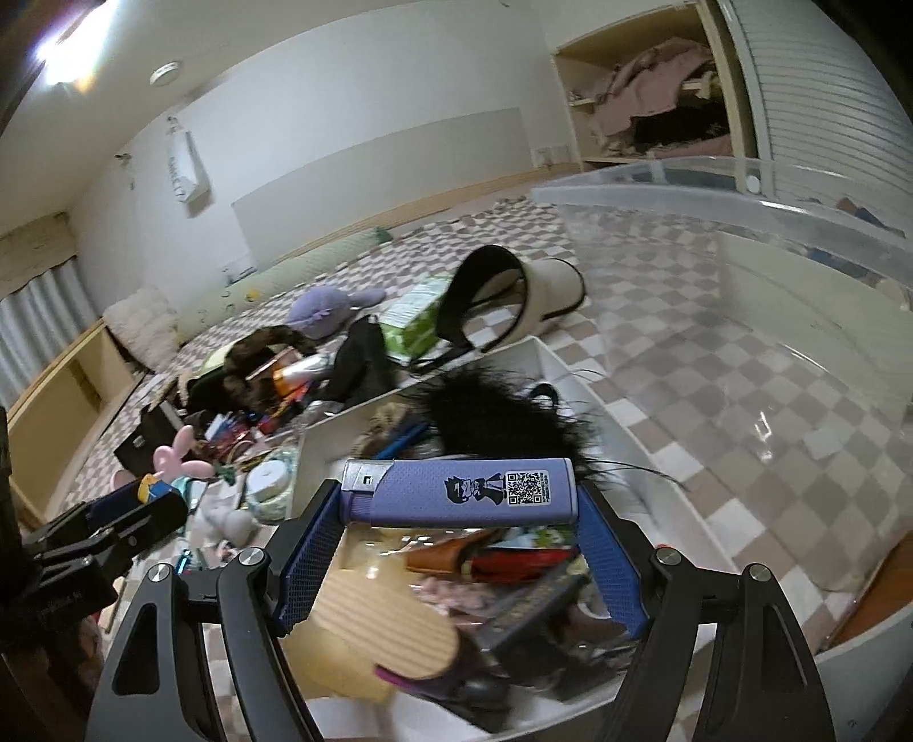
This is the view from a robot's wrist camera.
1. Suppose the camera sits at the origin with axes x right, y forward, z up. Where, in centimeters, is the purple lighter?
(-0.3, 10.7, -3.1)
